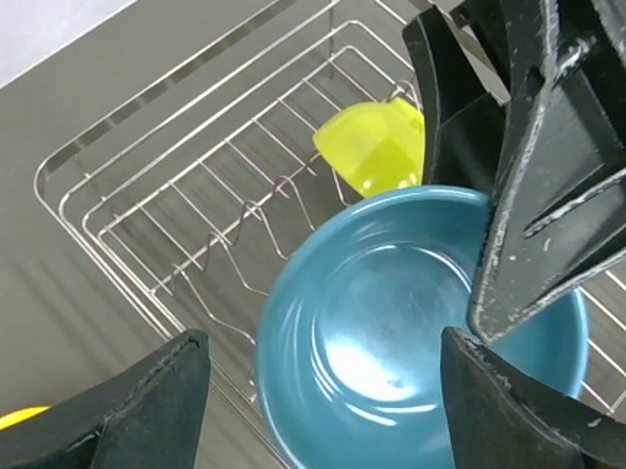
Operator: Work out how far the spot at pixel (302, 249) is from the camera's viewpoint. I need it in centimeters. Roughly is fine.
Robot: Approximately 18 centimeters.
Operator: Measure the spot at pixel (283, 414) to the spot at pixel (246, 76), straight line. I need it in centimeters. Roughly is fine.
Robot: I'd say 39 centimeters.
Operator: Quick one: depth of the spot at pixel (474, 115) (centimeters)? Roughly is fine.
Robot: Around 23 centimeters.
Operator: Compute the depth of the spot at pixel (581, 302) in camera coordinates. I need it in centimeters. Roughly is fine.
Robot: Approximately 19 centimeters.
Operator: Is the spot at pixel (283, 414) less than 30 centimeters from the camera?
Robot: yes
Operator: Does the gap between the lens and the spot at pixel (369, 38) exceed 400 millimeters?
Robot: yes
